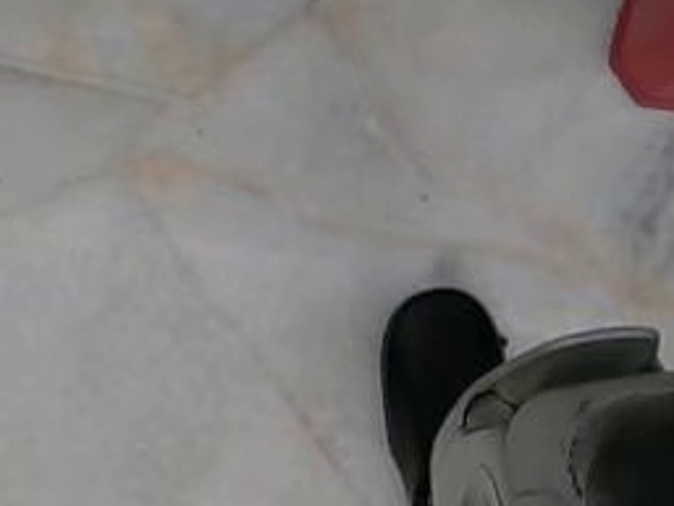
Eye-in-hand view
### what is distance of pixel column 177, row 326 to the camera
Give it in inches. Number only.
24.6

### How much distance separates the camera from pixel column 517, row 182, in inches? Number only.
25.0

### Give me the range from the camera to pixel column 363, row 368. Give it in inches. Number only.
24.6

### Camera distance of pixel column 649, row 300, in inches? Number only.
24.9

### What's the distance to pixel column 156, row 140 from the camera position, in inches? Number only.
24.8

